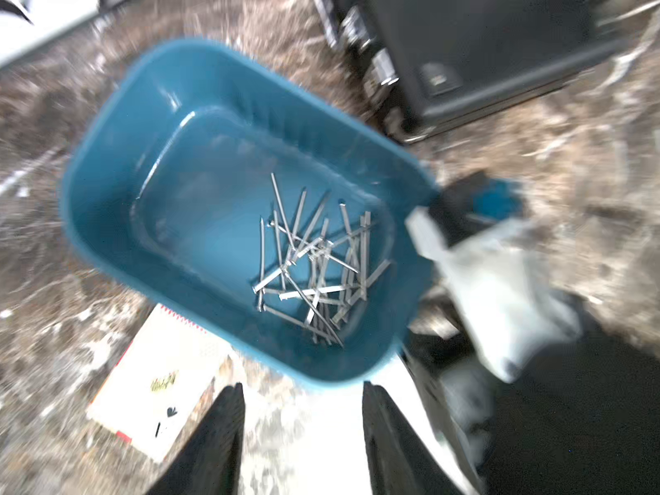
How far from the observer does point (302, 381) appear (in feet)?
0.580

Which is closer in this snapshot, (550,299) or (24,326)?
(550,299)

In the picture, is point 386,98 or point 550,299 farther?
point 386,98

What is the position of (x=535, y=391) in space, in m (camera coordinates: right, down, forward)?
(0.092, 0.061, 0.138)

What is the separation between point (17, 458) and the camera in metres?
0.197

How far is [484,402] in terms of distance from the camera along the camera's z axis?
6.04 inches

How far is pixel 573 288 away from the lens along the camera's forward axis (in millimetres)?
294

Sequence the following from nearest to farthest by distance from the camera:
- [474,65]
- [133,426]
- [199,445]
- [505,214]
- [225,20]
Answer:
[199,445] < [505,214] < [133,426] < [474,65] < [225,20]

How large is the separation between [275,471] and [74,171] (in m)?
0.259

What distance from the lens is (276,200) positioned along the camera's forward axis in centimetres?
24.7

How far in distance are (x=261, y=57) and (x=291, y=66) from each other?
1.18 inches

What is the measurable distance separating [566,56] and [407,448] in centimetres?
30.9

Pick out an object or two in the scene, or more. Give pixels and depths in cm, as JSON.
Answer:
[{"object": "nails", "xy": [314, 266], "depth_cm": 24.5}, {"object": "storage box", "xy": [121, 222], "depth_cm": 20.9}]

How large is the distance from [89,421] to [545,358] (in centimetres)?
31.3

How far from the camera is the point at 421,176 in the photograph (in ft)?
0.689

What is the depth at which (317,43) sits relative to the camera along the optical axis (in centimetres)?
27.1

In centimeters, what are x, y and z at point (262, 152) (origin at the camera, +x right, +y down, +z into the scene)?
(-6.3, -8.2, 24.8)

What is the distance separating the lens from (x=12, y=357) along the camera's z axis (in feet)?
0.661
